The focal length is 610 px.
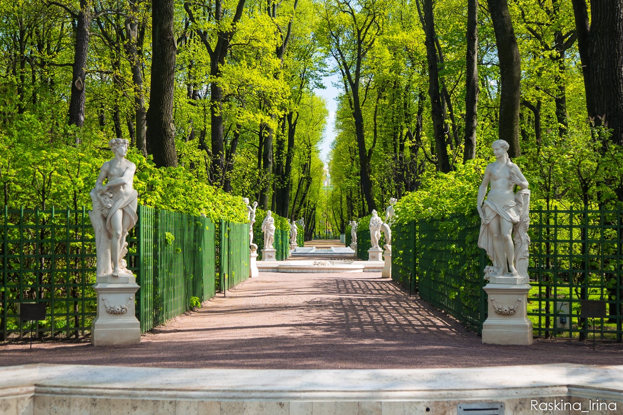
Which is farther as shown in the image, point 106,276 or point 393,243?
point 393,243

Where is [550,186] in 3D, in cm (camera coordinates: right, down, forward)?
(441, -39, 1121)

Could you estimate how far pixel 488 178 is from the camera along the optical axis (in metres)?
9.38

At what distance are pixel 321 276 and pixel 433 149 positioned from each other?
2000cm

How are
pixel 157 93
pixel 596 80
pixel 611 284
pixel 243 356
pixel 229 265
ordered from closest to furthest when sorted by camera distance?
pixel 243 356, pixel 611 284, pixel 596 80, pixel 157 93, pixel 229 265

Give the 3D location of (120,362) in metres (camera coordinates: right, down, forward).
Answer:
(-2.40, 1.95, 7.66)

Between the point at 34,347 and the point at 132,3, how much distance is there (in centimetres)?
1606

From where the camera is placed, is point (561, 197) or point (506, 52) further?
point (506, 52)

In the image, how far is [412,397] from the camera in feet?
19.4

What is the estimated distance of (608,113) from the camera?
11.5m

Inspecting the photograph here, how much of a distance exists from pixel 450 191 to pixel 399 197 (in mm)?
25401

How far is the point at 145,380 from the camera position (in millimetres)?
6359

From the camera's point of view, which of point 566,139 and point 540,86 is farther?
point 540,86

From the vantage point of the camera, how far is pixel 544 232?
33.9 feet

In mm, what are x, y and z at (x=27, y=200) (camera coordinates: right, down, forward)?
(-4789, -123, 10273)

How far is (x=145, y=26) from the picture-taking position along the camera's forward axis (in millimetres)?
23750

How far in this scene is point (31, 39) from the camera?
92.2 ft

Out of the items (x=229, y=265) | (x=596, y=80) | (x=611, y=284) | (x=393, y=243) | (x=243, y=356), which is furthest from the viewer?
(x=393, y=243)

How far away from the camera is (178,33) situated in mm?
30141

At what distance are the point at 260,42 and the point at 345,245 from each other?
48.9 metres

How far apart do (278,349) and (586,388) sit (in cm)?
405

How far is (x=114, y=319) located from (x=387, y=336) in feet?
14.0

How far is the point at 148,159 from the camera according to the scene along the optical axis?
40.1ft
